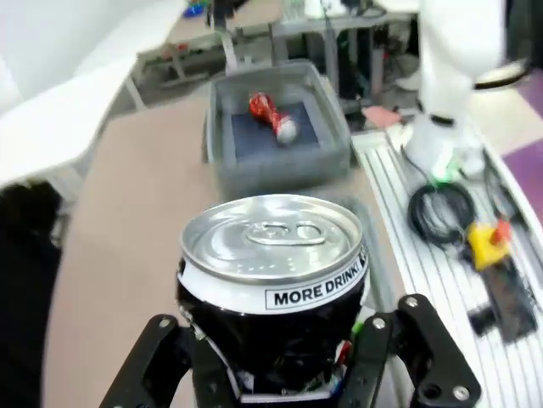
Q1. what is the distance from camera to the red can seen at (270, 115) minus the distance to the grey basket seen at (276, 162)
[metres] Reply in plain English.
A1. Close to 0.134 m.

Q2. what is the distance from camera to point (107, 386) minus the distance to the black can seen at (273, 281)
[metres] Reply in plain English.
A2. Close to 0.271 m.

Q3. what is the distance from camera to point (317, 25) minus the distance to point (476, 250)
[metres] Reply in plain English.
A3. Close to 0.933 m.

Q4. what is the distance from camera to point (69, 38) minus the distance to point (514, 279)
[metres] Reply in plain English.
A4. Close to 1.303 m.

Q5. What's the range from the camera to point (474, 194) (metres)? Reply in plain English.
A5. The depth is 0.600 m.

Q6. is the camera less than 1 m away from point (406, 256)
A6. yes

